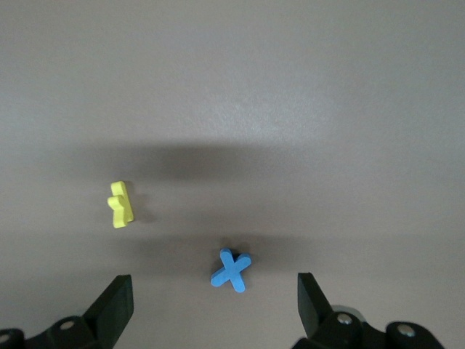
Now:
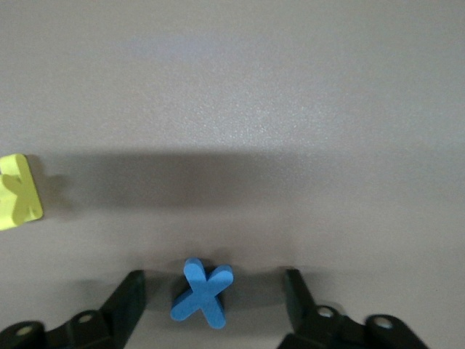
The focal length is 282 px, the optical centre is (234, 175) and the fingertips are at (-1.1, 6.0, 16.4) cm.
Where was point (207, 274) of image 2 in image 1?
[234, 258]
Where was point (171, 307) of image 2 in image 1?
[211, 277]
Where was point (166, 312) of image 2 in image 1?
[208, 280]
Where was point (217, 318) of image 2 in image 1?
[240, 286]
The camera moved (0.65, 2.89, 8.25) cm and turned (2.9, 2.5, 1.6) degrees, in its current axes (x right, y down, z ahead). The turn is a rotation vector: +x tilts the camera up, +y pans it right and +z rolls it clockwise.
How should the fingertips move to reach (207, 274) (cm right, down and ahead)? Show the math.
Same point in image 1: (234, 258)
Lens distortion: small
Without the rotation = (234, 258) rotated by (-2.9, -2.5, -1.6) degrees = (224, 274)
Parallax in x = 224 - 207 = 17 px
Pixels from centre = 224 - 234 = -10 px
Depth = (focal length · move right - pixels from centre · move ahead) / parallax = (282 · 0.65 - (-10) · 8.25) / 17 = (183.3 - (-82.5)) / 17 = 265.8 / 17 = 15.6 cm
Right of the camera = (x - centre x) · depth / focal length = (207 - 234) · 15.6 / 282 = -1.5 cm
Down from the camera = (y - centre y) · depth / focal length = (274 - 175) · 15.6 / 282 = 5.5 cm
Offset = (right, down, depth) - fingertips = (-1.5, 5.5, 15.6) - (-1.1, 6.0, 16.4) = (-0.4, -0.5, -0.8) cm
Between the fingers? yes
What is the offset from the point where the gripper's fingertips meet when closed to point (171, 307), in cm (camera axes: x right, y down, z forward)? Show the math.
Same point in image 1: (211, 277)
Lens distortion: small
Without the rotation = (211, 277) rotated by (-2.9, -2.5, -1.6) degrees = (201, 295)
Parallax in x = 201 - 171 = 30 px
Pixels from centre = 201 - 234 = -33 px
Depth = (focal length · move right - pixels from centre · move ahead) / parallax = (282 · 0.65 - (-33) · 8.25) / 30 = (183.3 - (-272.25)) / 30 = 455.55 / 30 = 15.2 cm
Right of the camera = (x - centre x) · depth / focal length = (171 - 234) · 15.2 / 282 = -3.4 cm
Down from the camera = (y - centre y) · depth / focal length = (307 - 175) · 15.2 / 282 = 7.1 cm
Offset = (right, down, depth) - fingertips = (-3.4, 7.1, 15.2) - (-1.1, 6.0, 16.4) = (-2.3, 1.1, -1.2) cm
Between the fingers? maybe
